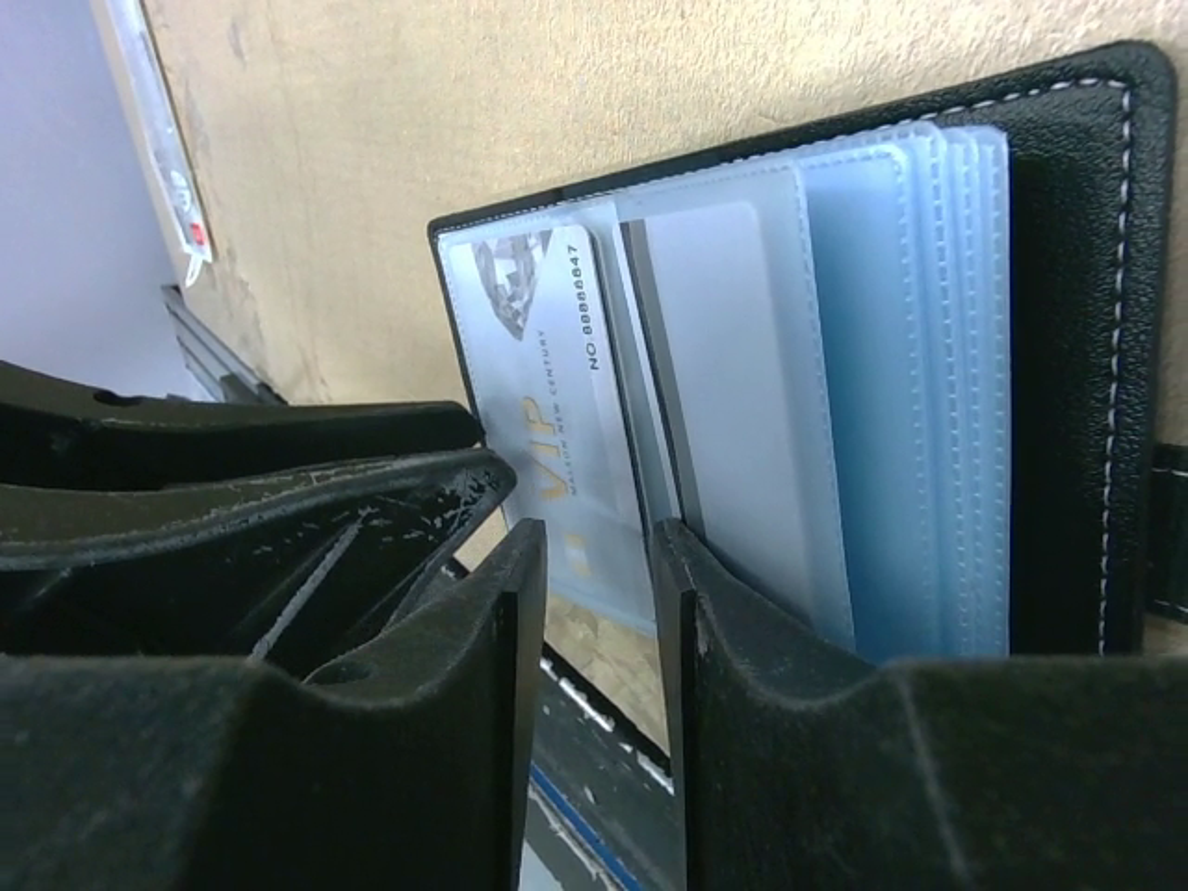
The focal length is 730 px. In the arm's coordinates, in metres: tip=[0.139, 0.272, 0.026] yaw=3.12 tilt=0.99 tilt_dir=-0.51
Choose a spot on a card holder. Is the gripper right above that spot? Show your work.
Card holder: pixel (1086, 121)
Spot straight below the gripper: (627, 521)
Error right in the image ≈ 0.065 m
Error up in the image ≈ 0.079 m
Image right, in the arm's axes = (cos(yaw), sin(yaw)) = (cos(3.12), sin(3.12)) = (-1.000, 0.022)
Image up, in the arm's axes = (-sin(yaw), cos(yaw)) = (-0.022, -1.000)
Move = error right · image right + error up · image up = 0.065 · (-1.000, 0.022) + 0.079 · (-0.022, -1.000) = (-0.067, -0.078) m
Target = tip + move = (0.139, 0.272) + (-0.067, -0.078) = (0.072, 0.194) m
Distance to move = √((-0.067)² + (-0.078)²) = 0.103 m
Lined up (within 0.02 m)? 0.103 ≥ 0.02, so no
